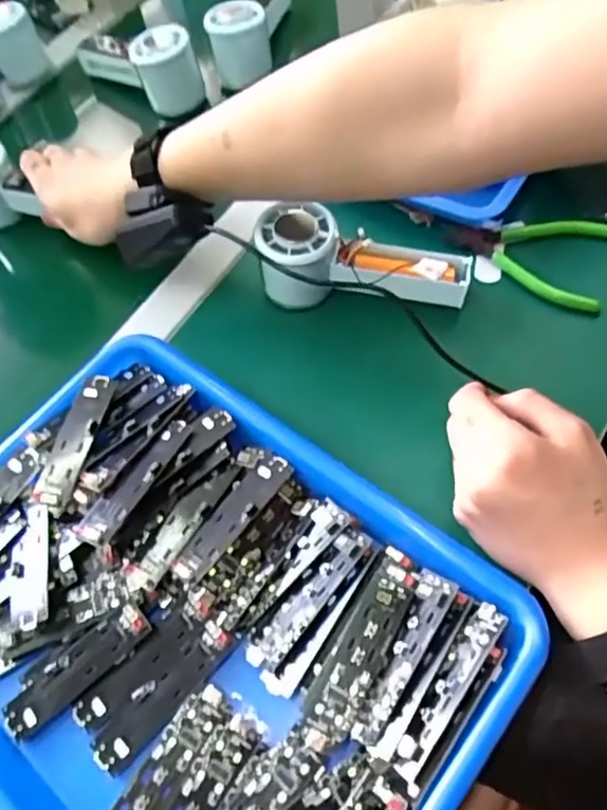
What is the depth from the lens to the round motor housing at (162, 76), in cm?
59.3
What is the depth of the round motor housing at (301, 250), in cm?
44.6
